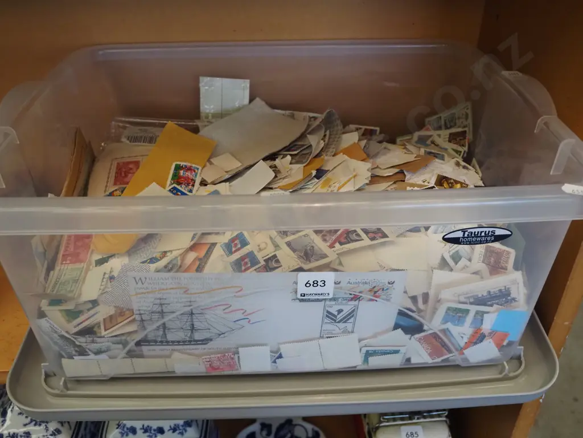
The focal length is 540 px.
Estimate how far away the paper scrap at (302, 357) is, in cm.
42.8
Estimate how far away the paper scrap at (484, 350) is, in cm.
43.8
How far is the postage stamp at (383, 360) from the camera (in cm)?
43.5
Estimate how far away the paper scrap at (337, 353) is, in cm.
42.7
